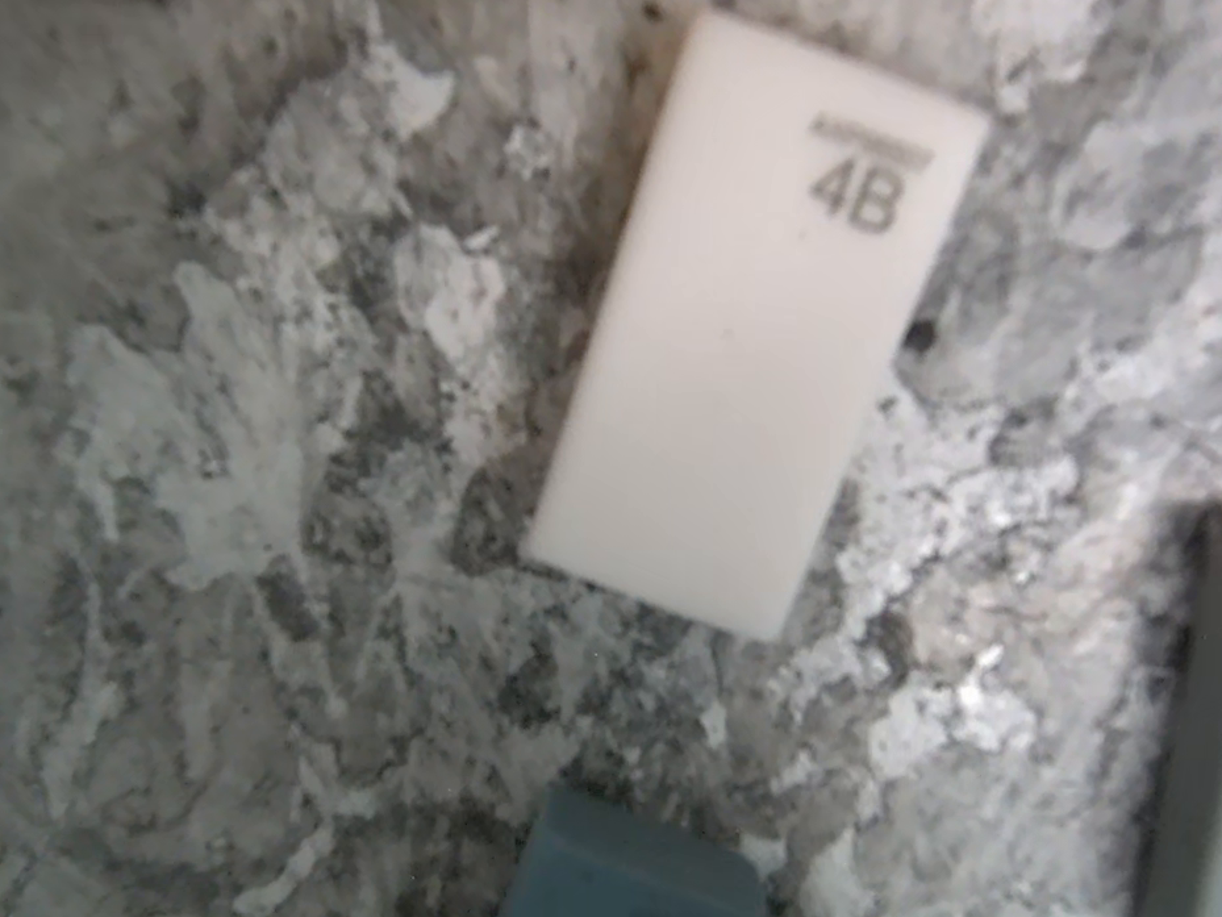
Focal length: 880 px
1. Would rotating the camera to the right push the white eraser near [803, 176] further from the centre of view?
no
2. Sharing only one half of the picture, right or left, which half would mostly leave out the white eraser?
left
